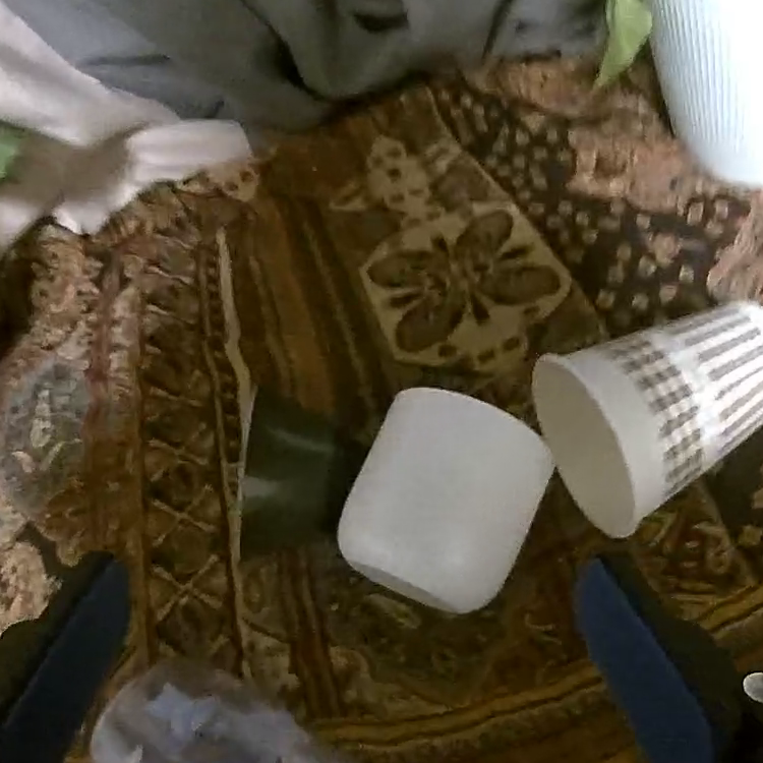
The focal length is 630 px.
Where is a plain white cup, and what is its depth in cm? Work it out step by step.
Location: (452, 483)
Edge pixels: (365, 463), (525, 535)
Apparent size = √((525 − 365)² + (535 − 463)²) = 175 px
Physical size ≈ 6.2 cm
Depth = focal length × physical size ÷ apparent size = 630 × 6.2 ÷ 175 = 22.3 cm
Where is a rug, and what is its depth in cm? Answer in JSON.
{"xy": [542, 257], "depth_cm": 32.6}
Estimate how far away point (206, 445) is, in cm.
32.9
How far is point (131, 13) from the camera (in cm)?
31.3
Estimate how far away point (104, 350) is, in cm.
40.6
